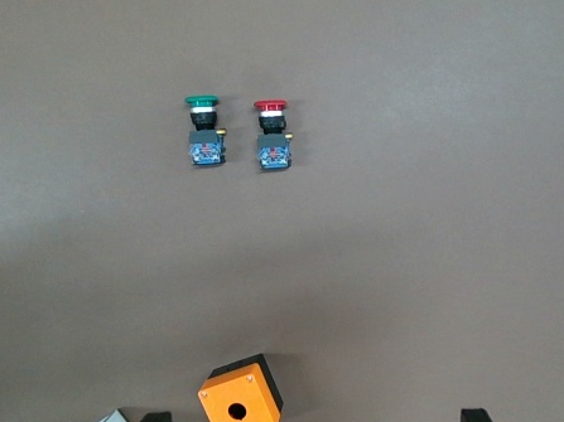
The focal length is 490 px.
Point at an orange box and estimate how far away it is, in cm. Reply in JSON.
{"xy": [241, 402], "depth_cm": 58.1}
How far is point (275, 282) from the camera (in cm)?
61.9
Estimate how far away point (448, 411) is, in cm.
64.6
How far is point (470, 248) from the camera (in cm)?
60.8
